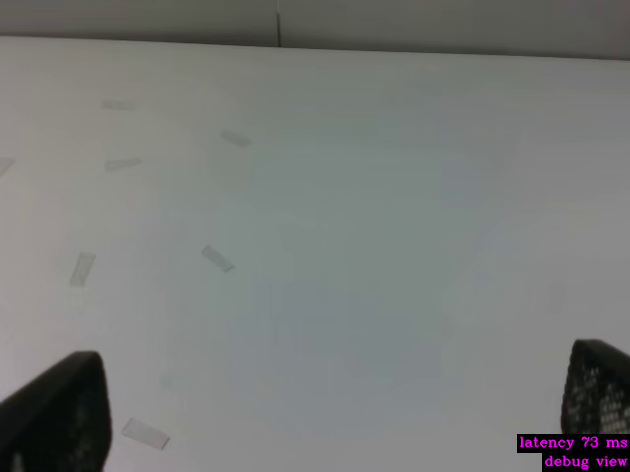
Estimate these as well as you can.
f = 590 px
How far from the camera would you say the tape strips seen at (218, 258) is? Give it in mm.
463 millimeters
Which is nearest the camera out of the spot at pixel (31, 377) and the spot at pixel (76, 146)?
the spot at pixel (31, 377)
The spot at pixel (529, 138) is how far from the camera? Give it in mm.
565 millimeters
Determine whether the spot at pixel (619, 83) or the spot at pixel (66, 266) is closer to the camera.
the spot at pixel (66, 266)
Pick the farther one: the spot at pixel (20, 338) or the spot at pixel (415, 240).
the spot at pixel (415, 240)
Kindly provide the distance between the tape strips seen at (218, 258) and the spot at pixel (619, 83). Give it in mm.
461 millimeters
